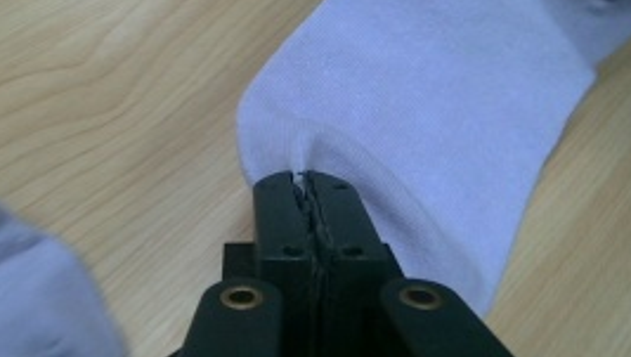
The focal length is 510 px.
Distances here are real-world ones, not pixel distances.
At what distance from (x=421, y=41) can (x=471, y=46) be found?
0.02 meters

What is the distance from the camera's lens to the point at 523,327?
0.532ft

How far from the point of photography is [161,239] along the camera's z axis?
15.6 cm

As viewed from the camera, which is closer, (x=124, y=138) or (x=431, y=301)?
(x=431, y=301)

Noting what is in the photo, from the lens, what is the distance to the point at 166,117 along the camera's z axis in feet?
0.58

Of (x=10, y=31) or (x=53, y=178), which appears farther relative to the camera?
(x=10, y=31)

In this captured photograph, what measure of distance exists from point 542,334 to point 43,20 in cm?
20.7

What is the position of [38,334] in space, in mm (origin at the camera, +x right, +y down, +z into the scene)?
(-78, 44, 135)

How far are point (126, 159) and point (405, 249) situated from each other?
3.82 inches

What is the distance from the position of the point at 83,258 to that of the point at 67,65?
78 millimetres

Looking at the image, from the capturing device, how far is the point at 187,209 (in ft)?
0.53

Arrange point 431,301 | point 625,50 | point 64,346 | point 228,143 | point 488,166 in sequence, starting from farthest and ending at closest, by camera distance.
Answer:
point 625,50 → point 228,143 → point 488,166 → point 64,346 → point 431,301

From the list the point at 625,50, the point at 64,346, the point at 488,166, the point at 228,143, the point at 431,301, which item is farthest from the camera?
the point at 625,50

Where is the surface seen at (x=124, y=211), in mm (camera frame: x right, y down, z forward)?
(-61, 11, 158)

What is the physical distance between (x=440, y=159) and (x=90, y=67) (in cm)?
12.8

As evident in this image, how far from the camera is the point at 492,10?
0.561 feet

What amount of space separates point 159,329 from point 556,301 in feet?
0.40

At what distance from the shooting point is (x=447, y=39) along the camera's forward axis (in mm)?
164

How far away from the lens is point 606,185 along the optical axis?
0.19 meters

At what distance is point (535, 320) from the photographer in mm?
164

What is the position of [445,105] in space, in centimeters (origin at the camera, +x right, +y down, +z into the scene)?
(3.7, -2.1, 15.7)

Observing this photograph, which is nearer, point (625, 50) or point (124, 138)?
point (124, 138)

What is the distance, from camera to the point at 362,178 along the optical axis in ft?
0.42
